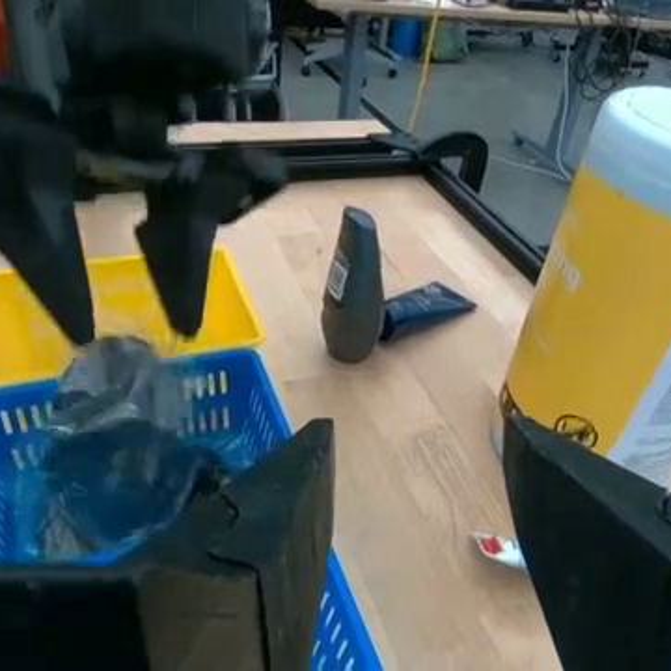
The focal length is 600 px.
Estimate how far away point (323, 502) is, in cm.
9.0
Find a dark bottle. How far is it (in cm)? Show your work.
Pixel: (353, 295)
Edges: (326, 282), (380, 288)
Span in pixels = sqrt((380 - 326)^2 + (288 - 282)^2) = 54 px
Real span ≈ 3.6 cm
Depth = focal length * real span / span in pixels = 600 * 3.6 / 54 = 40.0 cm
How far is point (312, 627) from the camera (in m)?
0.085
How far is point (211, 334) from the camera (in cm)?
42.9
